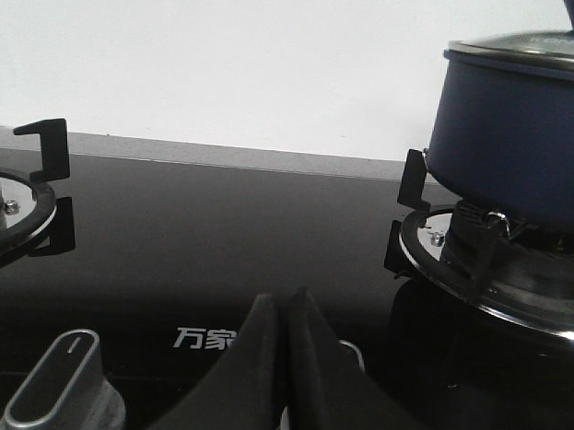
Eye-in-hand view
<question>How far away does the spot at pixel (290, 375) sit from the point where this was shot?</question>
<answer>10.3 cm.</answer>
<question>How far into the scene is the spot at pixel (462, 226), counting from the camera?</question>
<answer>31.6 cm.</answer>
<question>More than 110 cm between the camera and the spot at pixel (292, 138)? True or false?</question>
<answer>False.</answer>
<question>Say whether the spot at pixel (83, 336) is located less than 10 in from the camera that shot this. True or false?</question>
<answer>True.</answer>
